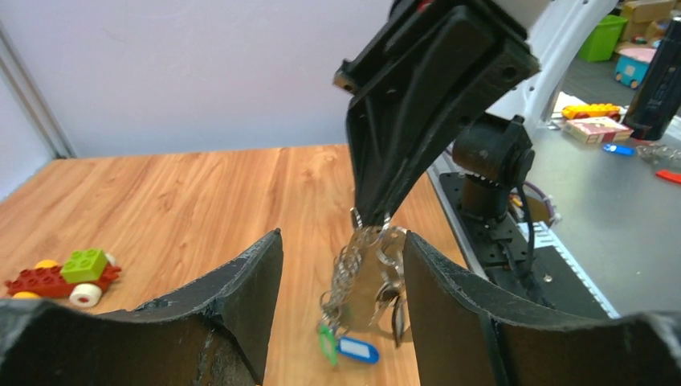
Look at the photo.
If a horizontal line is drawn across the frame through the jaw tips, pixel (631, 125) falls above it.
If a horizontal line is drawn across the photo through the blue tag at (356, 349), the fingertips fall above it.
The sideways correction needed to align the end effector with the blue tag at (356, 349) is 1 centimeter right.
